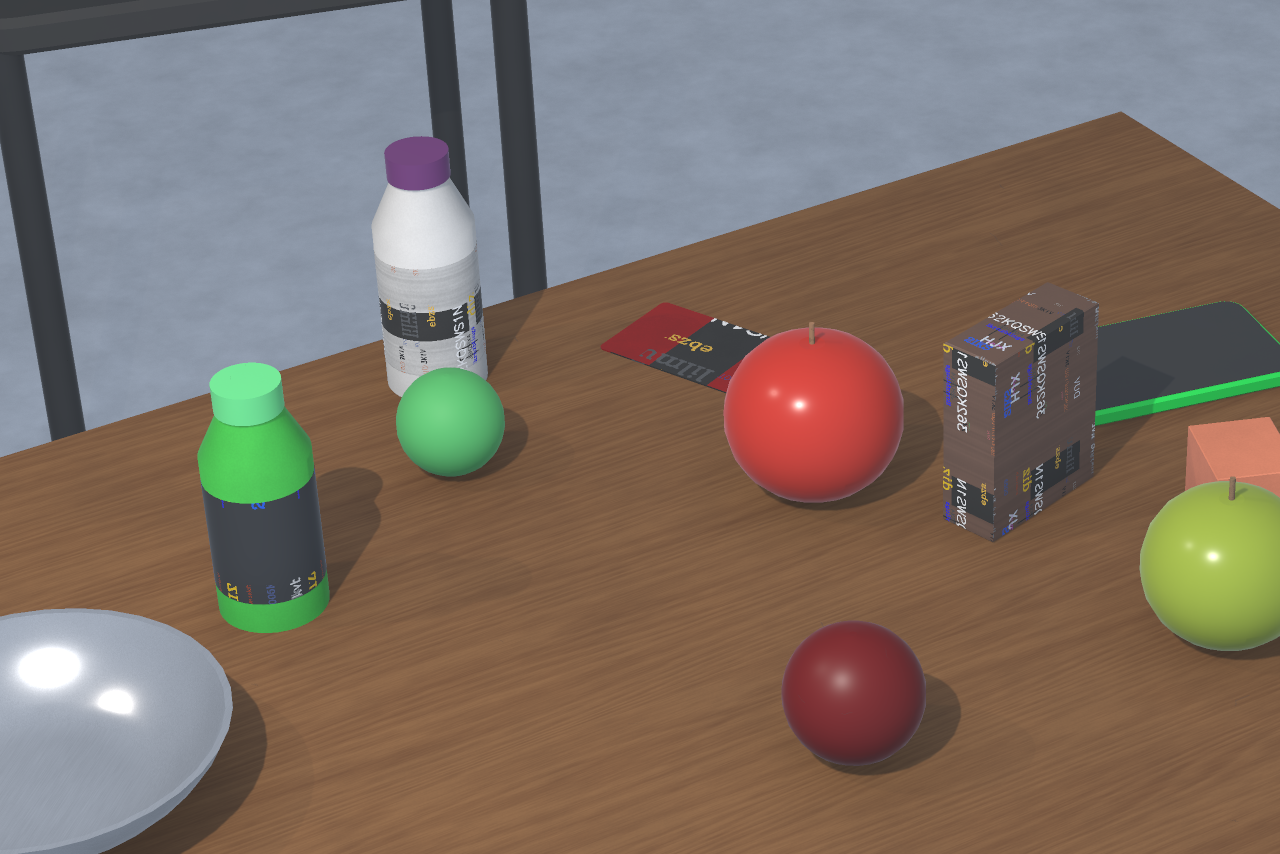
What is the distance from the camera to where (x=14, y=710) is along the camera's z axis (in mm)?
1317

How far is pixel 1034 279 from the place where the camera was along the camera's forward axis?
1.600 meters

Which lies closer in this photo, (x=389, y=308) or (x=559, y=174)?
(x=389, y=308)

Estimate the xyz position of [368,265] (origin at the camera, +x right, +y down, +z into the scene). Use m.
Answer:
(-0.251, -0.149, 2.936)

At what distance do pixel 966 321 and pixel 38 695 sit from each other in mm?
506

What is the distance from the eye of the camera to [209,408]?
1532 mm

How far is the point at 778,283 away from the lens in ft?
5.278

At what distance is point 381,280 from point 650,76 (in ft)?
5.816

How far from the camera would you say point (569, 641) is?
1.354m

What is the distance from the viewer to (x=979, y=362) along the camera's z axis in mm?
1360

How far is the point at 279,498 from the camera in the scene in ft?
4.387

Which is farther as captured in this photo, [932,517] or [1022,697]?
[932,517]

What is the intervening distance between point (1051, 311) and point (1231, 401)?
148 millimetres

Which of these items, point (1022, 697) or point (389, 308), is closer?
point (1022, 697)

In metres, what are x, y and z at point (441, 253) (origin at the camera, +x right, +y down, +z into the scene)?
(-0.093, -0.081, 1.485)

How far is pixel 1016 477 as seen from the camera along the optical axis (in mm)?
1396

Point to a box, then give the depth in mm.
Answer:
[1019,410], 1379 mm

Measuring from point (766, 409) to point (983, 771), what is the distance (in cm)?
21.1
